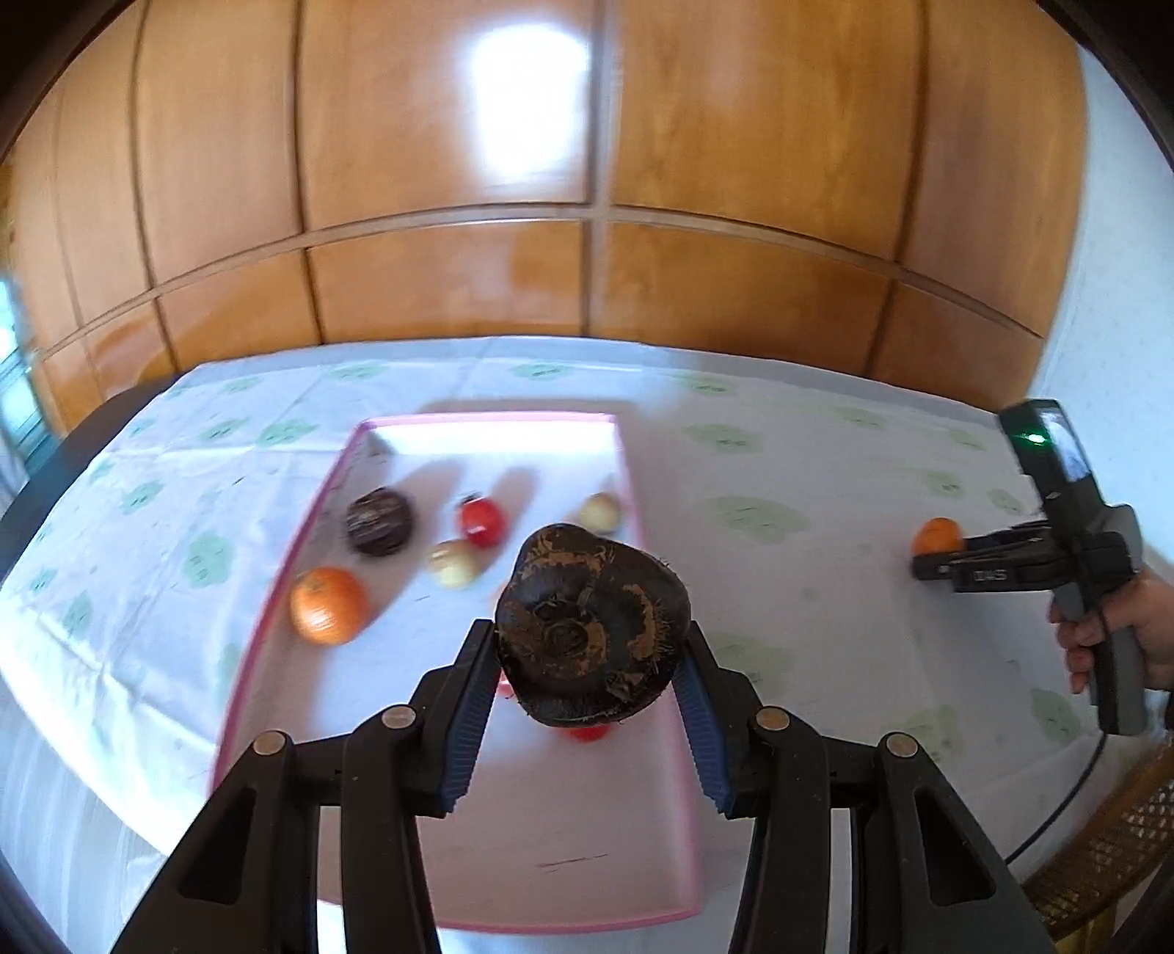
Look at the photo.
> In the actual world, the dark fruit at column 593, row 617 is how far from the orange fruit at column 328, row 597? In centimetres, please.
approx. 15 cm
> How wide is the dark fruit at column 593, row 617, so I know how far to open the claw? In centimetres, please.
approx. 4 cm
